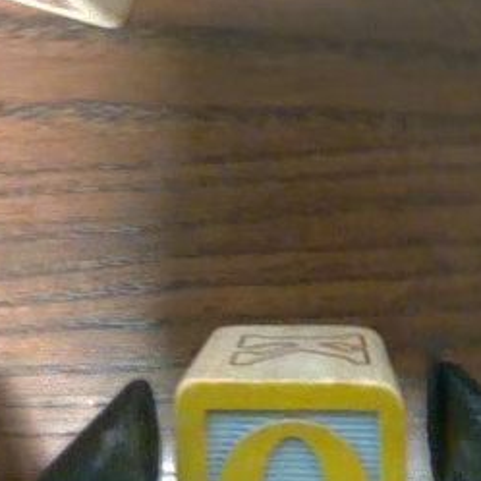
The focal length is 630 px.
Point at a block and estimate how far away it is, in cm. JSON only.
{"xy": [290, 402], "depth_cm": 7.9}
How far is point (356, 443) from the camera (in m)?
0.08
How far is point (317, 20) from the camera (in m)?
0.11
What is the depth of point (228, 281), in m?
0.11
